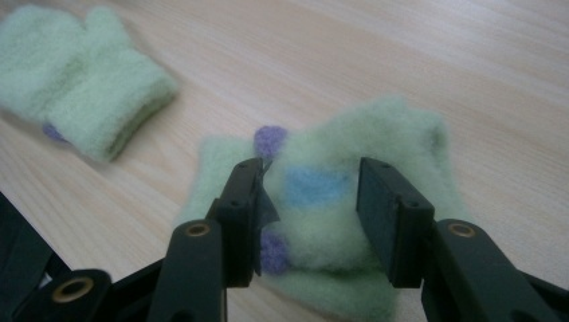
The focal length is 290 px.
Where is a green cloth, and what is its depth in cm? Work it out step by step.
Pixel: (82, 85)
Edge pixels: (27, 120), (121, 26)
Apparent size = sqrt((121 - 27)^2 + (120 - 26)^2) = 133 px
Physical size: about 7.4 cm
Depth = focal length * physical size / apparent size = 290 * 7.4 / 133 = 16.1 cm
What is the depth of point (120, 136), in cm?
15.0
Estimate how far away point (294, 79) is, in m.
0.159
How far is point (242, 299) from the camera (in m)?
0.115
